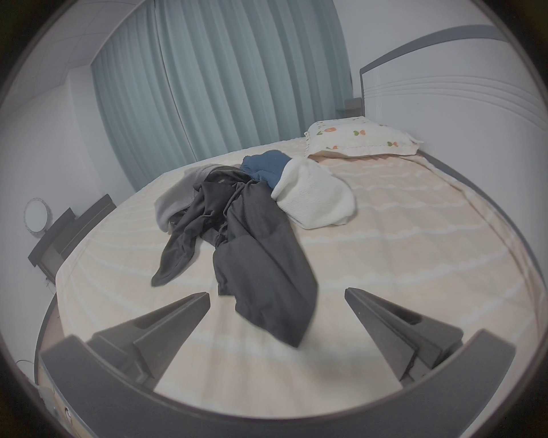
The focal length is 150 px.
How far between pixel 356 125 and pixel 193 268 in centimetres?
69.1

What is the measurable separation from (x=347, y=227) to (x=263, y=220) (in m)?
0.142

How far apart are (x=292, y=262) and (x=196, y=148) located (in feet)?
5.820

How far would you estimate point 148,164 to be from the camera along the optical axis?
165.3 centimetres

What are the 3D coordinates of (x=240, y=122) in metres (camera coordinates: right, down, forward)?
(-0.314, -0.933, 1.248)

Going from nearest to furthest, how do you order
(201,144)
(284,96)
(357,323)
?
(357,323) < (284,96) < (201,144)

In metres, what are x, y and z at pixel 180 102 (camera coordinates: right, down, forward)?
(-0.971, -1.220, 1.128)

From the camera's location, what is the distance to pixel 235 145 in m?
1.401

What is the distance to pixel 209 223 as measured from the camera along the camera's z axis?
0.295 meters

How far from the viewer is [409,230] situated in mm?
191

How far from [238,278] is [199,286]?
0.083m

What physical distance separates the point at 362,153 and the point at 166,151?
2.062 m

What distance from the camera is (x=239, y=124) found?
49.69 inches

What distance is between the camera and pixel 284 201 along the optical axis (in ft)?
0.832

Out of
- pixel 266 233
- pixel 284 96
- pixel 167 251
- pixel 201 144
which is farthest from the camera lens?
pixel 201 144

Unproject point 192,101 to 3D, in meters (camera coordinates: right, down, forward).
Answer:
(-0.819, -1.189, 1.128)

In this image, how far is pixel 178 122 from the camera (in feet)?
4.159

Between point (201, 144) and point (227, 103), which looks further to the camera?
point (201, 144)

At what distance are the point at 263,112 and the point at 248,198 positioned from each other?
1.295 meters

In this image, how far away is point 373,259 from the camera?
0.176 m

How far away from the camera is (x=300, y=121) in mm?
1206

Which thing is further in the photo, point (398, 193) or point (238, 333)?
point (398, 193)

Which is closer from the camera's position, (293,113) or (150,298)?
(150,298)
